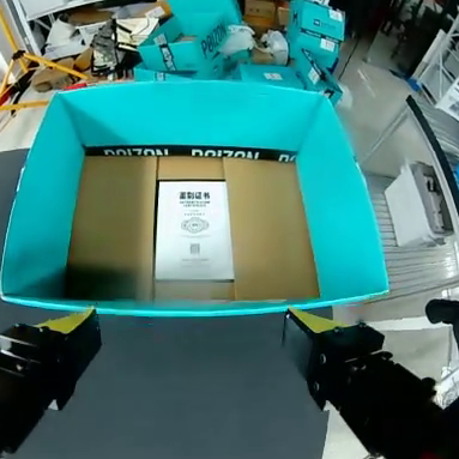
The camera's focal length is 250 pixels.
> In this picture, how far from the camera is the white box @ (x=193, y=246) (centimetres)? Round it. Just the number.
37
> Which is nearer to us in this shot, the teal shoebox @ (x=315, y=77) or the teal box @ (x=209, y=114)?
teal box
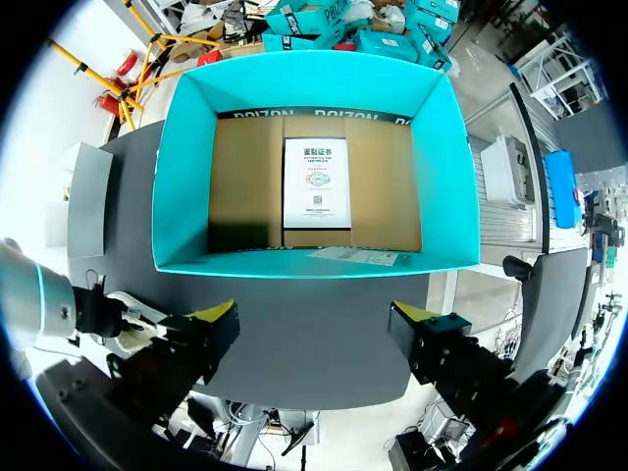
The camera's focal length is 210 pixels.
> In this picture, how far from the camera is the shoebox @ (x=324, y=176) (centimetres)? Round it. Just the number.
34
